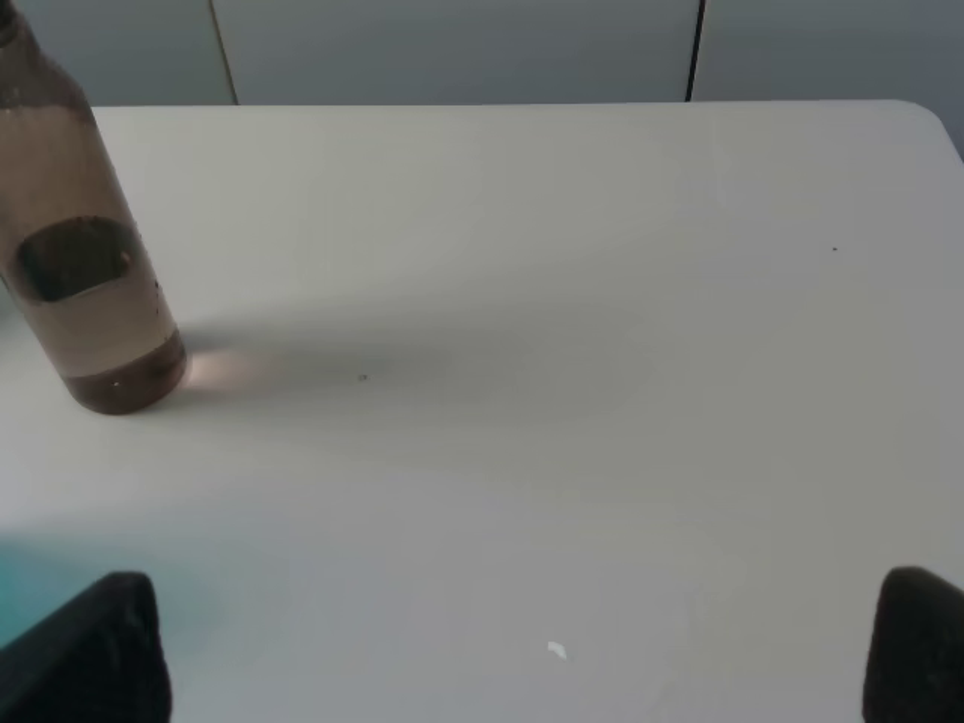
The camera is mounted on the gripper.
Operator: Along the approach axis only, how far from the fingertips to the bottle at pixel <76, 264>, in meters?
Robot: That'd be 0.30 meters.
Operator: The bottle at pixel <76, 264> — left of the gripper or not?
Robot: yes
